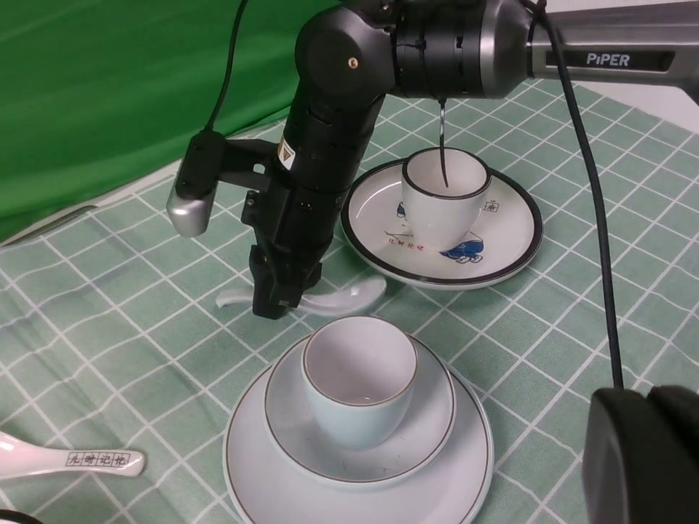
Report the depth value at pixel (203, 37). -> 0.683m
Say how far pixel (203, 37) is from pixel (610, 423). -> 0.662m
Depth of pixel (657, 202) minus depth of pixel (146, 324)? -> 0.130m
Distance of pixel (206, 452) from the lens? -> 0.461m
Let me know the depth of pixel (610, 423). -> 0.101m
